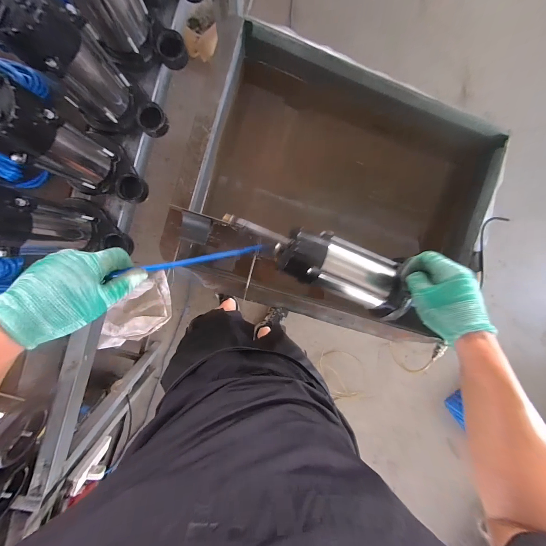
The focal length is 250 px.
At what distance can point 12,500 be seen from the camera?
20.56 inches

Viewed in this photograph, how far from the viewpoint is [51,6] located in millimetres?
291

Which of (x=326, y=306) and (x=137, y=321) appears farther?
(x=137, y=321)

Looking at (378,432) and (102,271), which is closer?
(102,271)

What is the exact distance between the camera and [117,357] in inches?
48.42

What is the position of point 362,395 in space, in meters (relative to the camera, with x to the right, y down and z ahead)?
(0.547, 0.752, 1.508)

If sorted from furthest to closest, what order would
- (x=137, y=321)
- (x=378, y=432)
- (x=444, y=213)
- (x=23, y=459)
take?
1. (x=378, y=432)
2. (x=137, y=321)
3. (x=444, y=213)
4. (x=23, y=459)

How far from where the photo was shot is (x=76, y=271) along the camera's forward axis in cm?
26.0

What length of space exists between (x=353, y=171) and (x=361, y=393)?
1313 mm

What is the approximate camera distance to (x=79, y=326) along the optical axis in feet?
0.89

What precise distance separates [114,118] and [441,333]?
650mm

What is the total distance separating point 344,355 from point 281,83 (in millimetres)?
1340

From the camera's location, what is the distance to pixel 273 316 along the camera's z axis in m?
1.30

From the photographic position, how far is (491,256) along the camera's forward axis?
1.48 metres

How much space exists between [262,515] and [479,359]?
0.30 metres

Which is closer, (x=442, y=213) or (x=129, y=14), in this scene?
(x=129, y=14)

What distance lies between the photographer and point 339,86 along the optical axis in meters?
0.68

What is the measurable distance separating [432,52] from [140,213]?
1703 mm

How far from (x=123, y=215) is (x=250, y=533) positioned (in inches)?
22.27

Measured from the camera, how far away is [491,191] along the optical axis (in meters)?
0.62

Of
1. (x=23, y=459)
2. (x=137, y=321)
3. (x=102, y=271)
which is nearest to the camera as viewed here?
(x=102, y=271)

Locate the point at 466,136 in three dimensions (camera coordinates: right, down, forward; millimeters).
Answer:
(480, -337, 609)

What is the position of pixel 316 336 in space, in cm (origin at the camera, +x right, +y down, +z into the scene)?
(25.1, 36.4, 140.6)
